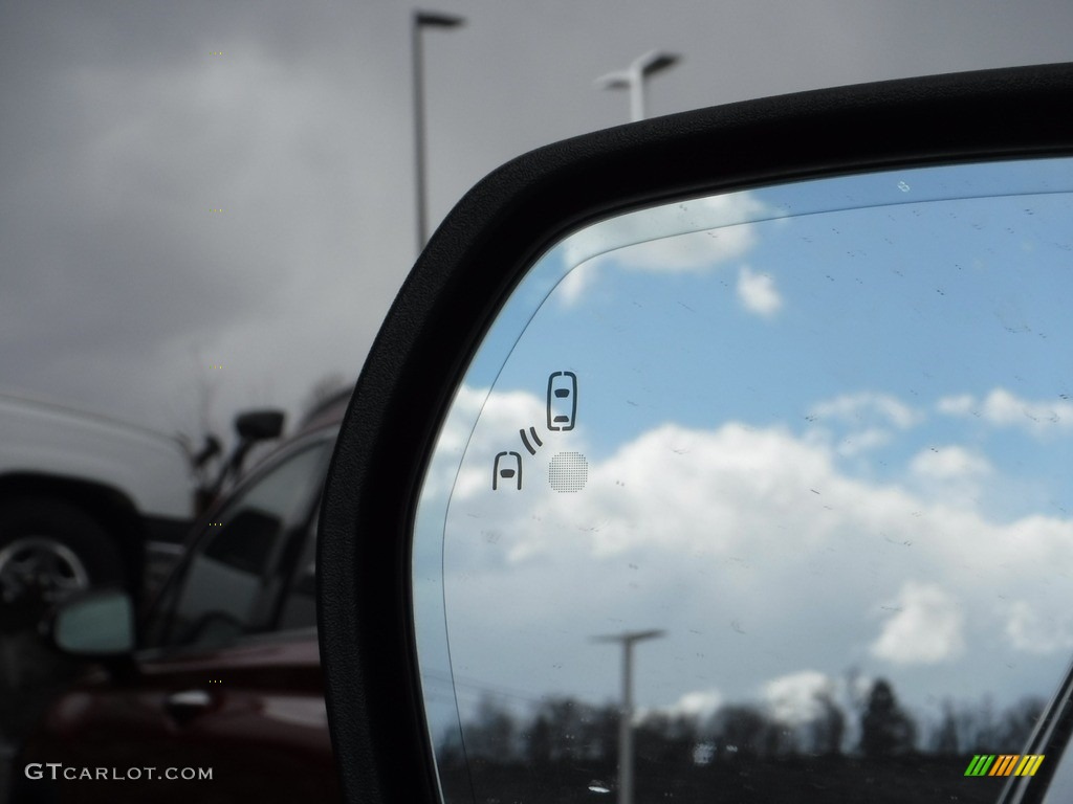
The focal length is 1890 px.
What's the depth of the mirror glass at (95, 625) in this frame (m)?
3.93

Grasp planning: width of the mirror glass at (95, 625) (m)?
0.17

